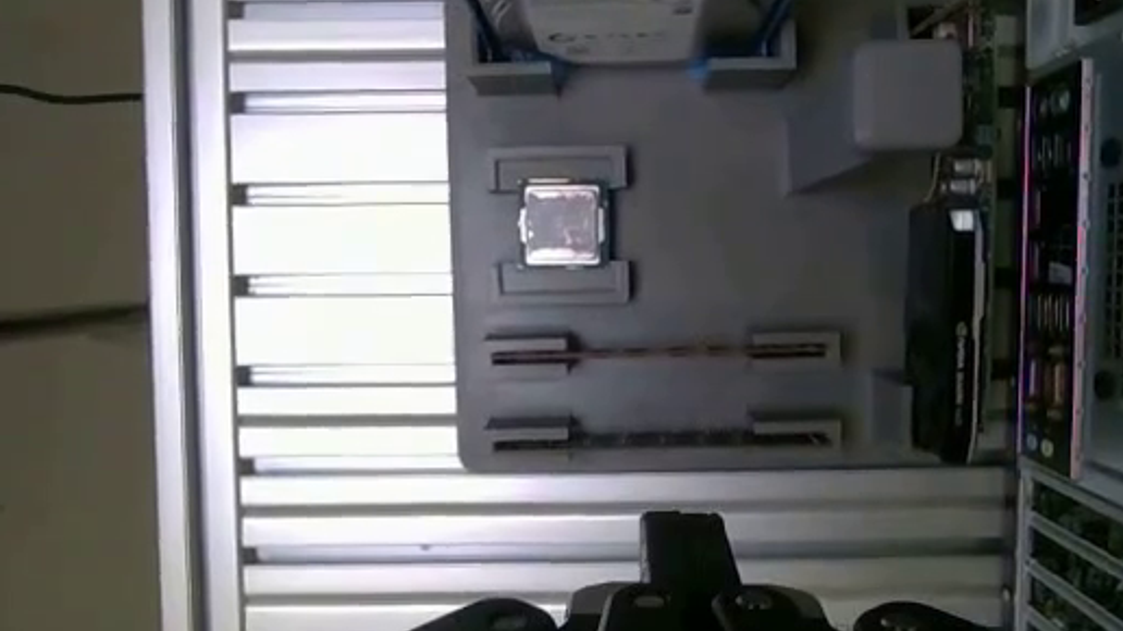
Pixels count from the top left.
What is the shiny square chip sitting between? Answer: It sits between two grey bracket-like holders on the grey plate.
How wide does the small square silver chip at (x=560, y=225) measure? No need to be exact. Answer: Approx. 4 centimeters.
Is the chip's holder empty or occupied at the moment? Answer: It is occupied, with the chip resting in it.
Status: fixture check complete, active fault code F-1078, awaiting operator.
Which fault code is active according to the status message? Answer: The active fault code is F-1078.
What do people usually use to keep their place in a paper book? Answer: A bookmark
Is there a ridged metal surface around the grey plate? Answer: Yes, there is.
